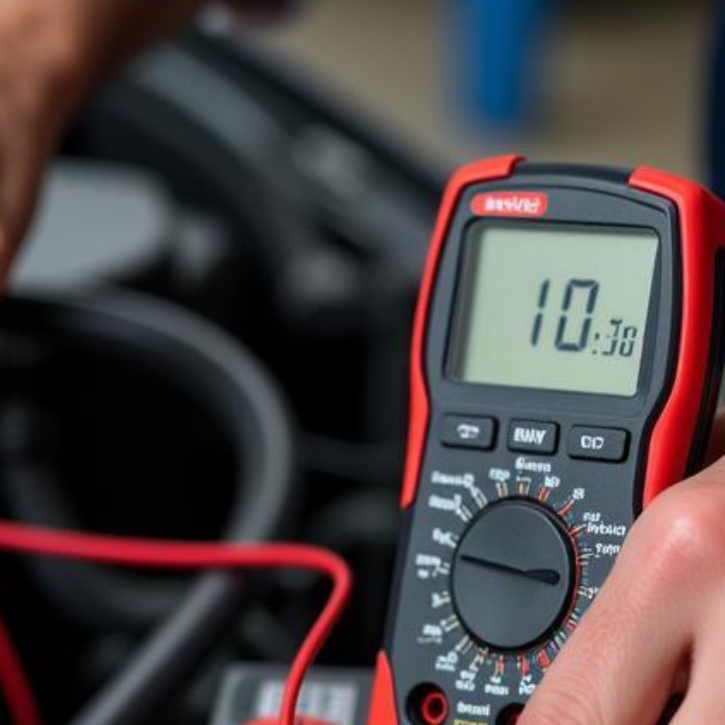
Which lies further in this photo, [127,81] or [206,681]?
[127,81]

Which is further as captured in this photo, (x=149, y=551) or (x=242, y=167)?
(x=242, y=167)

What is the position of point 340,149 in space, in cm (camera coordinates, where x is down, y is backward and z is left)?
(-14, -134, 1)

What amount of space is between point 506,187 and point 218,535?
1.90 ft

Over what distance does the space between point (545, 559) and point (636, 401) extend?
5cm

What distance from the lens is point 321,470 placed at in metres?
1.12

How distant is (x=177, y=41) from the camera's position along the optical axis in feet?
4.49

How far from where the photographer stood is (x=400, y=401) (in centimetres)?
112

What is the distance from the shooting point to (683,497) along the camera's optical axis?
0.49 m

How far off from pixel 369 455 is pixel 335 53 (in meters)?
3.64

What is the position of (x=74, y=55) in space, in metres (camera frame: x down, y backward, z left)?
(-0.13, -0.87, 0.12)

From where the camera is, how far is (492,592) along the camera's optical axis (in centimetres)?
55

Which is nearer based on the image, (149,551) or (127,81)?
(149,551)

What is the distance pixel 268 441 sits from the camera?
83cm

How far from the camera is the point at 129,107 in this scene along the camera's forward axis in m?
1.26

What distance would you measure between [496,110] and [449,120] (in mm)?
108

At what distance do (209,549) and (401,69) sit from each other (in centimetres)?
386

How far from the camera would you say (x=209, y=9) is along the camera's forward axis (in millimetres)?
1056

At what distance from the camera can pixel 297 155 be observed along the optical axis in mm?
1301

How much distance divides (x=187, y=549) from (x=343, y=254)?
49cm

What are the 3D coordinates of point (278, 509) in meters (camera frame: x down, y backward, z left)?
(0.06, -0.80, 0.03)
